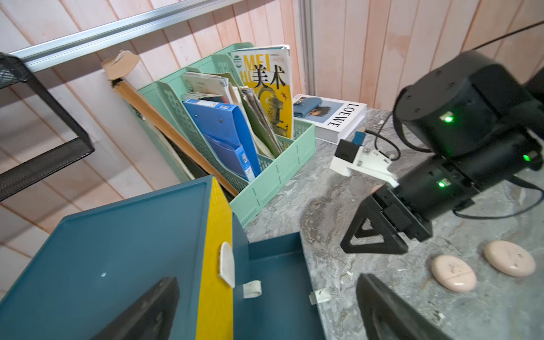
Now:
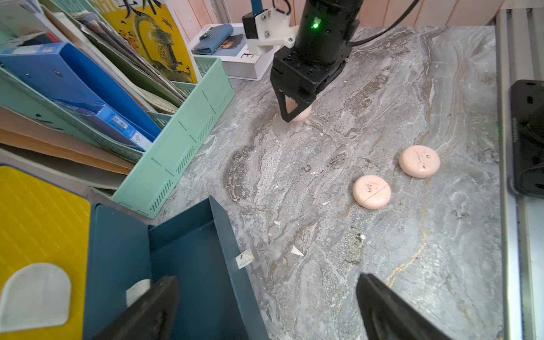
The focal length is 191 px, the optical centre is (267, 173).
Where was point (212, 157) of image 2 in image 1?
[291, 199]
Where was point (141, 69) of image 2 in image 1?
[263, 124]
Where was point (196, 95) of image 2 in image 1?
[292, 148]
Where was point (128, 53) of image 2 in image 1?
[260, 113]
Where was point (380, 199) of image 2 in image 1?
[464, 283]
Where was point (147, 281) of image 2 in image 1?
[259, 283]
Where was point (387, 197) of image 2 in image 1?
[471, 283]
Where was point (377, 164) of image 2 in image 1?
[459, 248]
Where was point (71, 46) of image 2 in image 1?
[238, 107]
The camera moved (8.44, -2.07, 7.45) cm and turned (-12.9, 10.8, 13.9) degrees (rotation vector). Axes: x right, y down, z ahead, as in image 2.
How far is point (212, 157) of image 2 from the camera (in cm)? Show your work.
Match in image 1: (291, 199)
Lens distortion: small
Corrected for the turn = (291, 199) rotated by (12.9, -10.8, -13.9) degrees = (255, 154)
Disparity in x = 255 - 212 = 43 px
Pixels from centre = 255 - 267 = -12 px
Depth = (focal length * move right - pixels from centre * move ahead) / disparity = (191 * 8.44 - (-12) * 7.45) / 43 = (1612.04 - (-89.4)) / 43 = 1701.44 / 43 = 39.6 cm
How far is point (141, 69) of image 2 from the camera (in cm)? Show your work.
Match in image 1: (263, 124)
Lens distortion: small, but non-square pixels can throw off triangulation
Depth ≈ 31.4 cm
